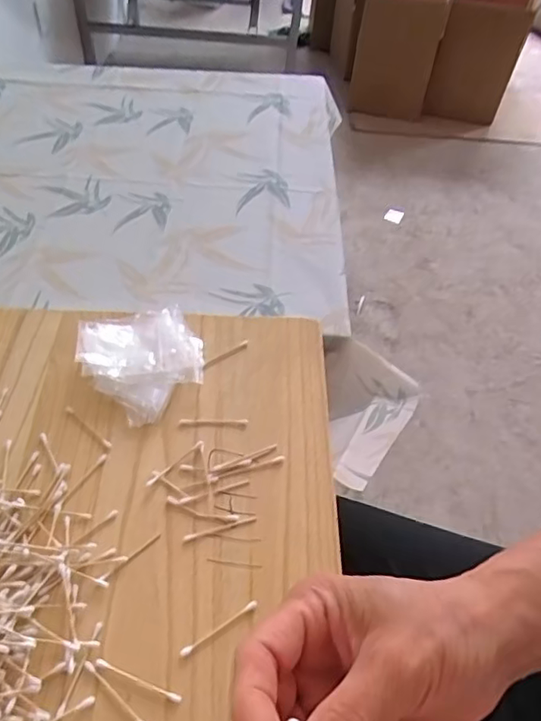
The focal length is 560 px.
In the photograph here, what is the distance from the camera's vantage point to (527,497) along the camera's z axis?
1056mm

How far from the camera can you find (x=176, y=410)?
1.888 feet

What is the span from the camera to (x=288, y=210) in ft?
2.898

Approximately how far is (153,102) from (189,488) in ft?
2.852

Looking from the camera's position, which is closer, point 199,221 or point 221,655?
point 221,655

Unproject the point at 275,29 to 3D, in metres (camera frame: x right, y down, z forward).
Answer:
(0.013, -1.392, 2.464)

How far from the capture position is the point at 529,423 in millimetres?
1194

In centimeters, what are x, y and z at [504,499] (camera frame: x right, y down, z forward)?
(42.7, 25.6, 104.8)

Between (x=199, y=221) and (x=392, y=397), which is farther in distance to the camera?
(x=199, y=221)

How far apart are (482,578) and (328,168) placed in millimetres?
797

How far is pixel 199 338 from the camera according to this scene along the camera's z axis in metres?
0.626

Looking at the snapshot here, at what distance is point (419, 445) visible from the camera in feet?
3.749

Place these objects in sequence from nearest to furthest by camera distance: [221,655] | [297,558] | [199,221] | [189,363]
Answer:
[221,655] < [297,558] < [189,363] < [199,221]

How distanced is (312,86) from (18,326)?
2.692 feet

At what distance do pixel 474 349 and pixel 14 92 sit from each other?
1.106 metres

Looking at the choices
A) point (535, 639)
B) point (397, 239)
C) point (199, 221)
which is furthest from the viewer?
point (397, 239)

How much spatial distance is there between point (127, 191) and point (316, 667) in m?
0.819

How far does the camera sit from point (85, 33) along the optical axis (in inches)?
78.13

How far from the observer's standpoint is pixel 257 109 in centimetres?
109.4

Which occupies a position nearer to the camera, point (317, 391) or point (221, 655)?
point (221, 655)

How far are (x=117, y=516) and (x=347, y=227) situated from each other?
127.8 cm

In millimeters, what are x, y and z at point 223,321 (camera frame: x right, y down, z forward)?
(-55, -44, 652)

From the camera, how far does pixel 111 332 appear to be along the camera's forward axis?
61.7 centimetres
